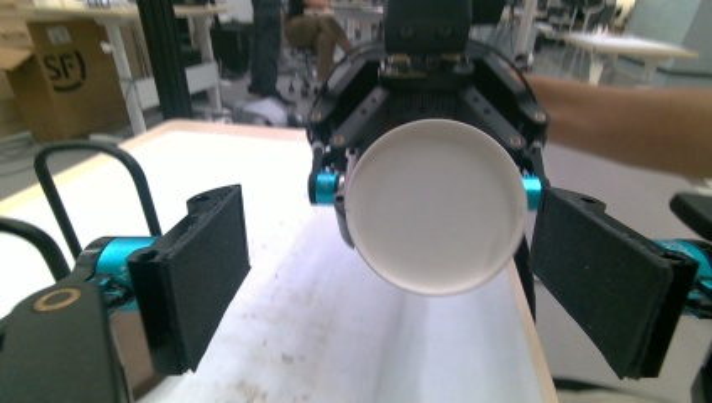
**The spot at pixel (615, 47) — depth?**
259.4 cm

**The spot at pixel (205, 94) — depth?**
259.5 cm

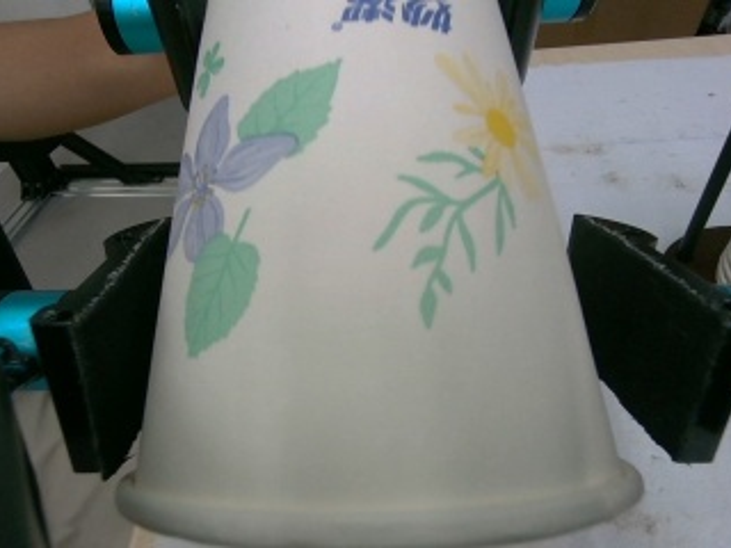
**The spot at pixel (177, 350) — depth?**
6.5 cm

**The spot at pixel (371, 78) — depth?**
6.2 cm

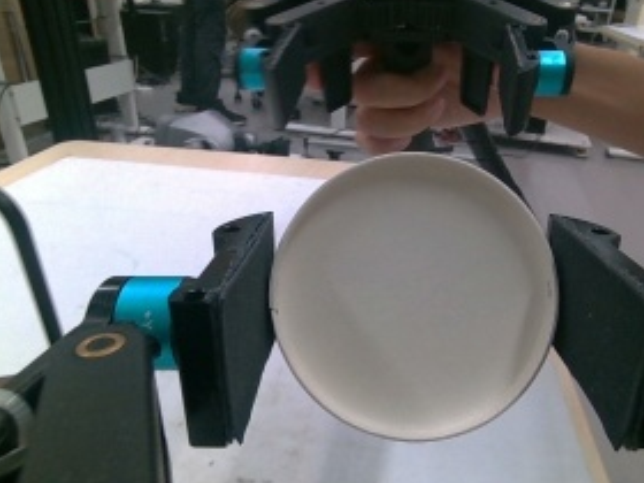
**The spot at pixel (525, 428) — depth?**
25.7 cm

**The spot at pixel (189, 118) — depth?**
208.6 cm

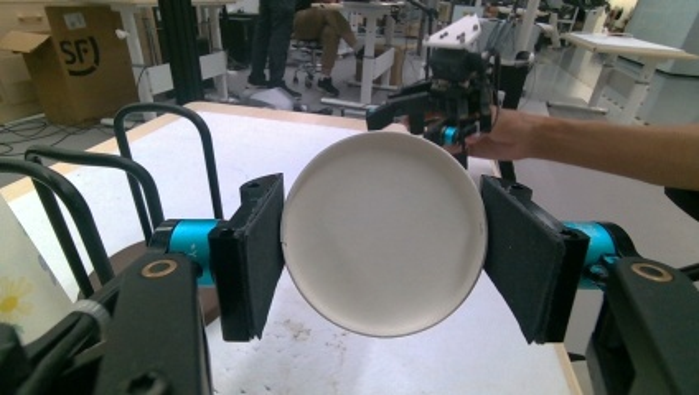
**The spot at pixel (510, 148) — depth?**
41.3 cm

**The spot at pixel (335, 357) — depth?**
22.8 cm

